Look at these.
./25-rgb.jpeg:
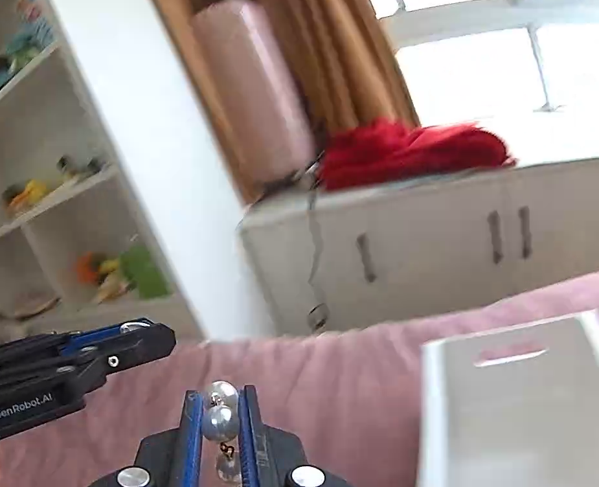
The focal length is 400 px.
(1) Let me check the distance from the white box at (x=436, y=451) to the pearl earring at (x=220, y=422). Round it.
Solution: 23 centimeters
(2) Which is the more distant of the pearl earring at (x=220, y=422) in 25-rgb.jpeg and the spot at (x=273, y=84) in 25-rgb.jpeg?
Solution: The spot at (x=273, y=84) in 25-rgb.jpeg
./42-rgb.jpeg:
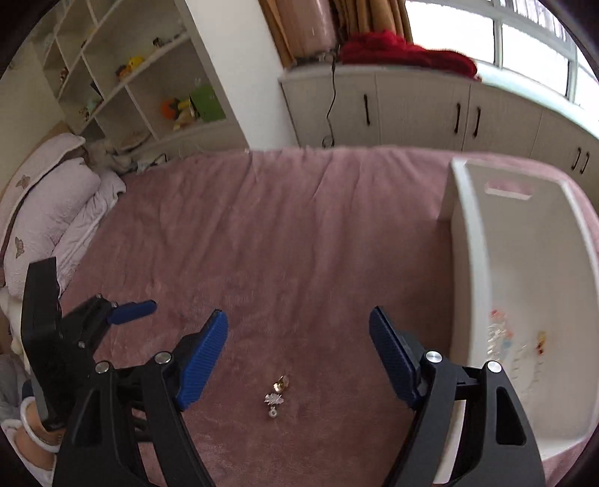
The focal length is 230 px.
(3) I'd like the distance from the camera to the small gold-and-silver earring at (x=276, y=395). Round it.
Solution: 21 centimeters
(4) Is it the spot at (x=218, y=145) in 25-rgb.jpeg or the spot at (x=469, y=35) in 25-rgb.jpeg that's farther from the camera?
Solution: The spot at (x=469, y=35) in 25-rgb.jpeg
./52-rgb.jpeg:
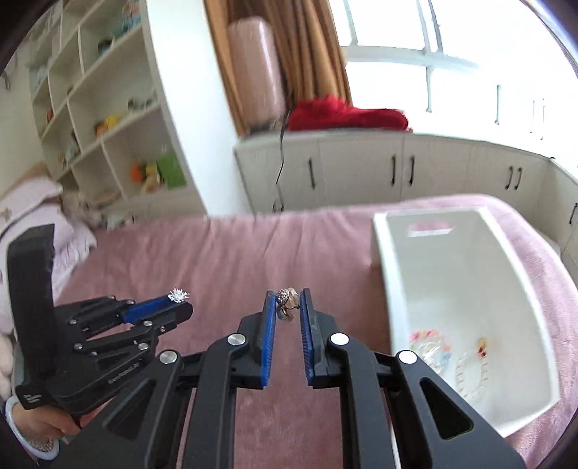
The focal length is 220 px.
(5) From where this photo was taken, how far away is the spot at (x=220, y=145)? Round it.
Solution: 78 centimeters
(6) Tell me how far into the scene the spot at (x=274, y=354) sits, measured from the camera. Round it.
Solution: 27 centimeters
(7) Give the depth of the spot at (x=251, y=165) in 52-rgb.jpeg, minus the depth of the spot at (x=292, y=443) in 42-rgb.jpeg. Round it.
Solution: 75 centimeters
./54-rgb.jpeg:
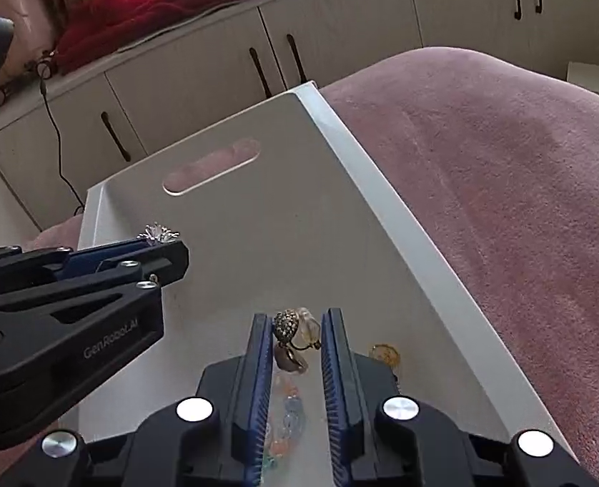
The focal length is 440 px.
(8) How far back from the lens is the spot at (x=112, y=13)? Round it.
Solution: 84 centimeters
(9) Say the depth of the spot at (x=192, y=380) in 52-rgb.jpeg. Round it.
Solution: 6 centimeters
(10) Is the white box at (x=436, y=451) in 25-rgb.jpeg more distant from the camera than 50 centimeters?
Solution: No
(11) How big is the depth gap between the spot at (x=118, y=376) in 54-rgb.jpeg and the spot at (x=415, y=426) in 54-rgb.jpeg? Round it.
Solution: 14 centimeters
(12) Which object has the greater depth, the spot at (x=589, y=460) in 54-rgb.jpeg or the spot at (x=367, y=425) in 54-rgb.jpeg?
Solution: The spot at (x=589, y=460) in 54-rgb.jpeg
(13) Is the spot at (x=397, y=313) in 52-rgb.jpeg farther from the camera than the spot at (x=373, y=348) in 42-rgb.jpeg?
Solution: No
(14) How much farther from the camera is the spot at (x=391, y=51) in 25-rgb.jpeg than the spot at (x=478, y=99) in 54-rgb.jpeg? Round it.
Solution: 90 centimeters
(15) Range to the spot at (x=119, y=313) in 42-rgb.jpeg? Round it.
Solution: 17 centimeters
